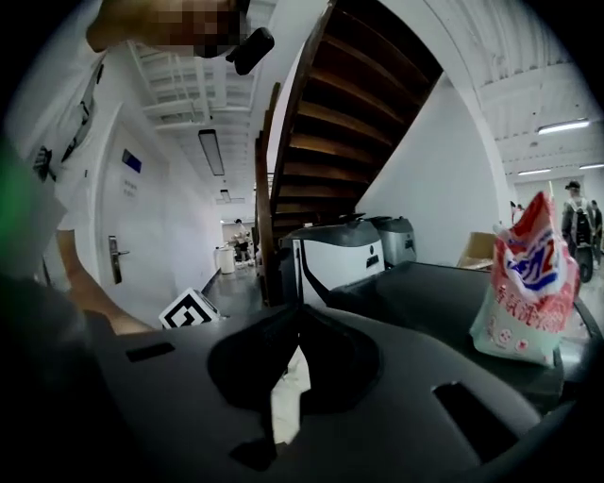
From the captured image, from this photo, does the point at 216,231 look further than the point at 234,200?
No

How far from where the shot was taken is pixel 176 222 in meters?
1.647

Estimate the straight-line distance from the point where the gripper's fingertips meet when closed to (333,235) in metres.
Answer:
0.631

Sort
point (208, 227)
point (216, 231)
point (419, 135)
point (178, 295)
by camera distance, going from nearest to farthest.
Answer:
1. point (419, 135)
2. point (178, 295)
3. point (208, 227)
4. point (216, 231)

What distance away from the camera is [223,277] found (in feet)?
11.469

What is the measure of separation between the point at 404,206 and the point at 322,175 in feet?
3.176

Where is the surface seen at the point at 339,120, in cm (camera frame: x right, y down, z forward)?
(32.0, -97.3, 99.0)

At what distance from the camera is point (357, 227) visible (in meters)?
0.721

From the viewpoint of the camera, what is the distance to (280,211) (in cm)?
173.6

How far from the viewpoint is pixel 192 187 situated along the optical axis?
93.47 inches

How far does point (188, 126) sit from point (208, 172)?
6.024 feet

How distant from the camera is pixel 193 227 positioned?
7.761 ft

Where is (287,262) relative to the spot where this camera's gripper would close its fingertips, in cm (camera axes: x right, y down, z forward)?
(-9.4, 14.5, 88.6)

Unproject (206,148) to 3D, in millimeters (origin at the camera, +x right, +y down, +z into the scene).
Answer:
(-1248, -1131, 1481)

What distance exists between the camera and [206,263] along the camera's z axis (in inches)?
113.89

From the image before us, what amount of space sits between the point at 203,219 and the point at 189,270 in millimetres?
1582

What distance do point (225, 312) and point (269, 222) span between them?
1475 mm

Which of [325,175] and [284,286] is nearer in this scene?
[284,286]

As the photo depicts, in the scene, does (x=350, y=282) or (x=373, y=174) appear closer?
(x=350, y=282)

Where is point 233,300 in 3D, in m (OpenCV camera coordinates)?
(-1.170, 1.131, 2.180)

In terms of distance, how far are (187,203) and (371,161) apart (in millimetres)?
2926

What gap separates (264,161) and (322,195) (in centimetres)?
83.4

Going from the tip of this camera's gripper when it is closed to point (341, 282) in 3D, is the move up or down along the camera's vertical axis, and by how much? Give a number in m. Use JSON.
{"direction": "down", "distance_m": 0.186}

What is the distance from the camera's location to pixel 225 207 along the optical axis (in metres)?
4.977

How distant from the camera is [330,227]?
2.494ft

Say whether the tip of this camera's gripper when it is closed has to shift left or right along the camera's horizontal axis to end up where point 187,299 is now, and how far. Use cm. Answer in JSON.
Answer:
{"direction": "left", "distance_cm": 15.0}

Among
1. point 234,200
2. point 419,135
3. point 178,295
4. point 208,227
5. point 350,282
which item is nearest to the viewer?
point 350,282
